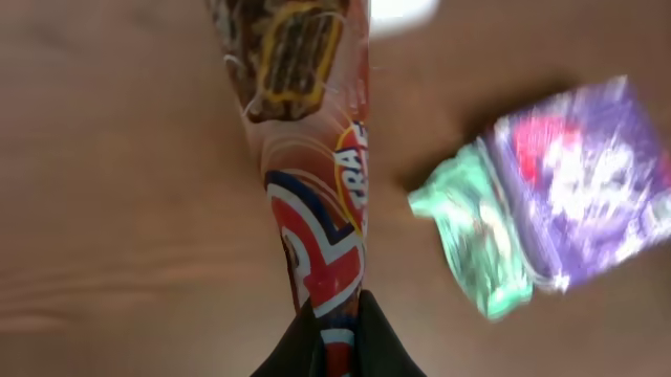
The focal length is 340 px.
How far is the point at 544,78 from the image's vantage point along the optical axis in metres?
0.32

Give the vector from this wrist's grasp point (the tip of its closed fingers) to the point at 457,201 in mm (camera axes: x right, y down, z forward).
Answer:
(88, -24, 153)

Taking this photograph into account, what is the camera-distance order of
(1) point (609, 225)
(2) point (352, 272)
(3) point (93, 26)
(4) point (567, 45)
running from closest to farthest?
(2) point (352, 272) < (1) point (609, 225) < (3) point (93, 26) < (4) point (567, 45)

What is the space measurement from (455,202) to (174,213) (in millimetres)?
222

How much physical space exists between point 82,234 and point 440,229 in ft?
0.93

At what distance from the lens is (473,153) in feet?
0.89

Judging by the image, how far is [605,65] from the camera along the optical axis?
324 mm

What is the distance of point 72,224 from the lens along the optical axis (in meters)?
0.27

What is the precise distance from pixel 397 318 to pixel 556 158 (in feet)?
0.55

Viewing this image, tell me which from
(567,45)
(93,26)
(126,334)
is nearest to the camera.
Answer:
(126,334)

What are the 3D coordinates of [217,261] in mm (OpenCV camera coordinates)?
(-97, 58, 273)

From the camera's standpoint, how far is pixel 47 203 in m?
0.27

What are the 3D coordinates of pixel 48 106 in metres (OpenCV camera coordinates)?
(-0.247, -0.071, 0.288)

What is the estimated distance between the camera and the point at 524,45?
324 mm

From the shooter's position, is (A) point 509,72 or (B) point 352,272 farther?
(A) point 509,72

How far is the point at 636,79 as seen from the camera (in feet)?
1.06

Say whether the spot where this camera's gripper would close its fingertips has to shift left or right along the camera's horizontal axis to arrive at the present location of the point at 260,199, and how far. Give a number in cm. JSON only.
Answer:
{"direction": "left", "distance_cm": 6.4}

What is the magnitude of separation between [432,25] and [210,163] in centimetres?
24.1

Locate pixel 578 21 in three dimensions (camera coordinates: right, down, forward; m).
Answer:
(0.236, -0.165, 0.331)

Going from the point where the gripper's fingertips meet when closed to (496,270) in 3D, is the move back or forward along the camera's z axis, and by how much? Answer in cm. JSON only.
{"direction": "forward", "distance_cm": 14.3}

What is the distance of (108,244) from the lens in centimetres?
27.0

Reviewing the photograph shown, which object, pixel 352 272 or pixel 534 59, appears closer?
pixel 352 272

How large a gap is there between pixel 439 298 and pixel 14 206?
352mm

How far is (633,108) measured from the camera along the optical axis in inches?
10.12

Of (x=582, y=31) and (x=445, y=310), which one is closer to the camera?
(x=445, y=310)

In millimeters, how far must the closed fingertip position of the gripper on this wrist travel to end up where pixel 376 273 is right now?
188
